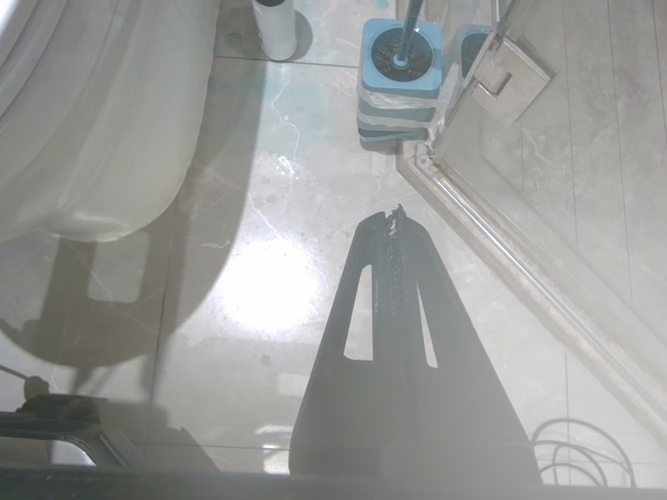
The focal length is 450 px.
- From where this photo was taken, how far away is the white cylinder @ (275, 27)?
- About 67.0 cm.
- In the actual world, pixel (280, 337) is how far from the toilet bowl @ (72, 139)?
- About 36.8 cm.
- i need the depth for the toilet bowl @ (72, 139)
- About 37.7 cm.
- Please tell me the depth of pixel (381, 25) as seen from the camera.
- About 51.3 cm.
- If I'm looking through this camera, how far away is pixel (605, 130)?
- About 39.4 cm.
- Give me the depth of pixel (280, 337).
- About 63.8 cm.
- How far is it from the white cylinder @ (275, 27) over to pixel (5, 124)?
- About 46.9 cm.
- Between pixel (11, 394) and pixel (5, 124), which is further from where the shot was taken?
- Pixel (11, 394).
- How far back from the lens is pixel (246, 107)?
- About 71.9 cm.
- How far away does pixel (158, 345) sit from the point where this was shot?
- About 63.5 cm.
